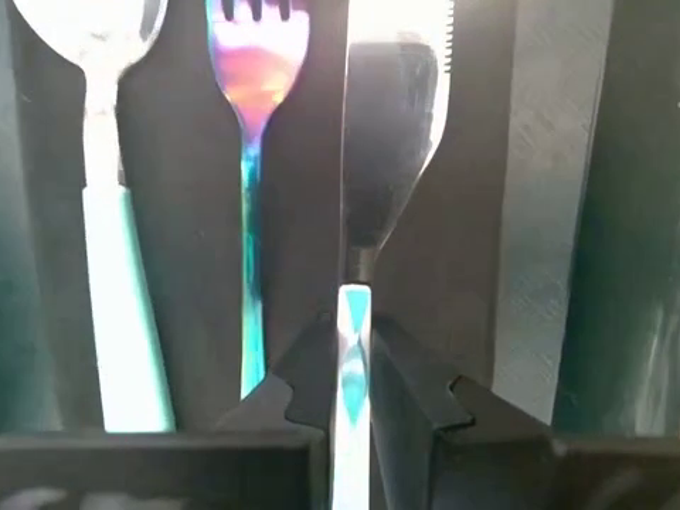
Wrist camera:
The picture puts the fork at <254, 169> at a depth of 116 mm.
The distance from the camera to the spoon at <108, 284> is 117 mm.
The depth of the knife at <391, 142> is 106 mm.
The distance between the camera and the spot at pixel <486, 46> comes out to 108 mm.
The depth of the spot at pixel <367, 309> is 106 mm.
